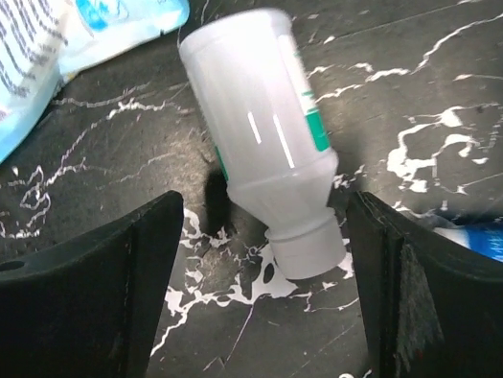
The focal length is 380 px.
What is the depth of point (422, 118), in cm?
17.2
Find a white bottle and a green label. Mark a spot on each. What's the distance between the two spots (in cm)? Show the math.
White bottle: at (240, 59), depth ~ 12.9 cm
Green label: at (315, 123), depth ~ 13.9 cm
Offset in the image plane ~ 3.4 cm
Depth offset = 13.9 - 12.9 = 1.0 cm
Distance = sqrt(offset in the image plane**2 + depth offset**2) = sqrt(3.4**2 + 1.0**2) = 3.5 cm
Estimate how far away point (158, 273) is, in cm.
11.6
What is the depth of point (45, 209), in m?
0.179
